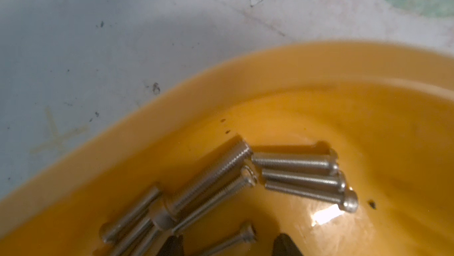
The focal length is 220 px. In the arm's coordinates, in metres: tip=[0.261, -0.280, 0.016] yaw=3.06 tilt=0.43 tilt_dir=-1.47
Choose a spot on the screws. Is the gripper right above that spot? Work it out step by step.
Screws: pixel (212, 175)
Spot straight below the gripper: (227, 238)
Gap right in the image ~ -0.005 m
Gap up in the image ~ 0.027 m
Image right, in the arm's axes = (cos(yaw), sin(yaw)) = (cos(3.06), sin(3.06)) = (-0.997, 0.082)
Image up, in the arm's axes = (-sin(yaw), cos(yaw)) = (-0.082, -0.997)
Move = gap right * image right + gap up * image up = -0.005 * (-0.997, 0.082) + 0.027 * (-0.082, -0.997) = (0.003, -0.027) m
Target = tip + move = (0.261, -0.280) + (0.003, -0.027) = (0.264, -0.307) m
Distance to move = sqrt(0.003**2 + (-0.027)**2) = 0.027 m
Lined up (within 0.02 m)? 0.027 >= 0.02, so no
